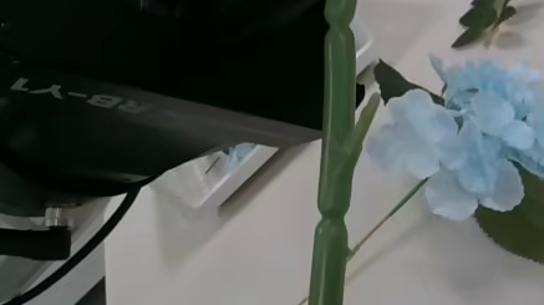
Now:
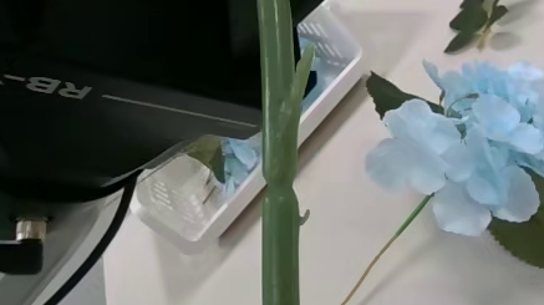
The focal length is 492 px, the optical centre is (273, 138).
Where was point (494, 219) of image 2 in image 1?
[480, 207]
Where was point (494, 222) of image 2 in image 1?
[480, 209]
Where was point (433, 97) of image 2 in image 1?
[436, 89]
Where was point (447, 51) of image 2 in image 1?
[454, 46]
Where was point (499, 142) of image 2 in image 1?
[493, 136]
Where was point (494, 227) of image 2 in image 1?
[480, 214]
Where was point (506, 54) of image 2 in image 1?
[510, 53]
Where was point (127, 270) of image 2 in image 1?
[127, 231]
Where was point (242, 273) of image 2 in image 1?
[238, 241]
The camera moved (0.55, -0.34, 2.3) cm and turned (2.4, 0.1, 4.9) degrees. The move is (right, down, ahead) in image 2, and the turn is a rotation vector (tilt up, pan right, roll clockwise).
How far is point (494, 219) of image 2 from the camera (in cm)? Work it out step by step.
Same point in image 1: (480, 207)
Lens distortion: small
With the camera's turn undone = (480, 207) rotated by (-2.4, -0.1, -4.9) degrees = (486, 210)
Disparity in y = 210 - 219 = -9 px, too small to triangulate
Estimated depth ≈ 35.9 cm
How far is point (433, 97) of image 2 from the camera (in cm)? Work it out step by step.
Same point in image 1: (436, 89)
Lens distortion: small
With the camera's turn undone = (436, 89) rotated by (-2.4, -0.1, -4.9) degrees = (431, 96)
Disparity in x = 431 - 433 = -2 px, too small to triangulate
Estimated depth ≈ 52.4 cm
